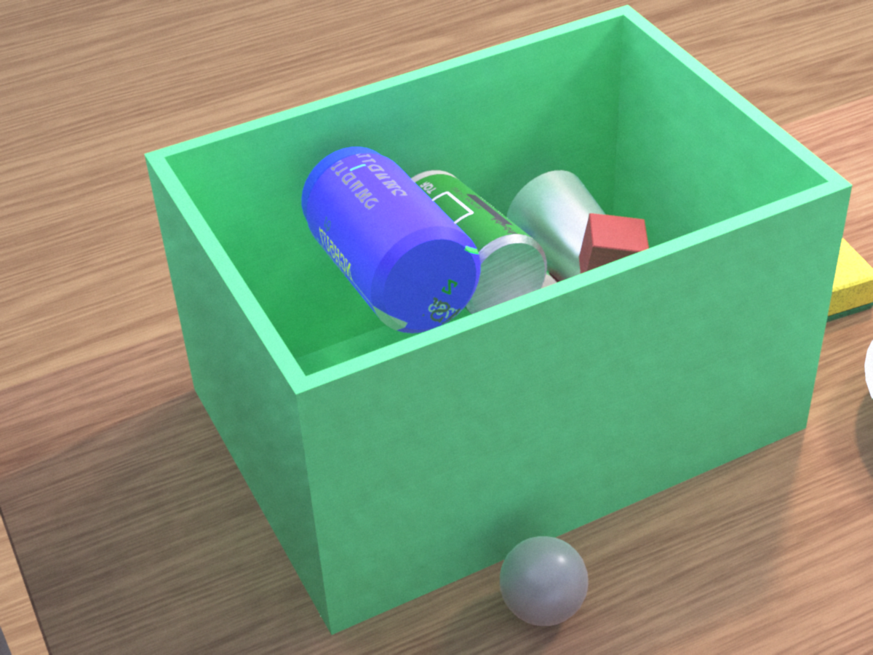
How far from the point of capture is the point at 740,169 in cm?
100.1

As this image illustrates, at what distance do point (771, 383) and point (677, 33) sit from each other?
203.6cm

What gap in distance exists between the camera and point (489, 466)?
0.909 meters

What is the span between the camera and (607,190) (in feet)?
3.869

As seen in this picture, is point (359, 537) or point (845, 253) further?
point (845, 253)

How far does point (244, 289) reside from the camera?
85.8 cm

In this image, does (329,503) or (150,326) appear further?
(150,326)

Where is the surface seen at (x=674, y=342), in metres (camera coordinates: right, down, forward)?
(0.152, 0.009, 0.921)

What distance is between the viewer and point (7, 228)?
2.529 metres

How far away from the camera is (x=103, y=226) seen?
252.2cm

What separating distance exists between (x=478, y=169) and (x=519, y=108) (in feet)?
0.185

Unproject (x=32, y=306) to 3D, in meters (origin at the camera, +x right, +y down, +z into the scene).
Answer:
(-0.662, -0.034, 2.371)

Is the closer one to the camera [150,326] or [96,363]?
[96,363]

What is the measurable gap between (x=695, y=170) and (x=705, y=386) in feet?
0.586

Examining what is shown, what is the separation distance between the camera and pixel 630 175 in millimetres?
1149

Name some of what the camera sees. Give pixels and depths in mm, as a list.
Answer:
- jar (390, 240): 901 mm

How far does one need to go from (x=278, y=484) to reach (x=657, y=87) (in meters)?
0.407

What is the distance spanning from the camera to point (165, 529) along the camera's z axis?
101.0cm
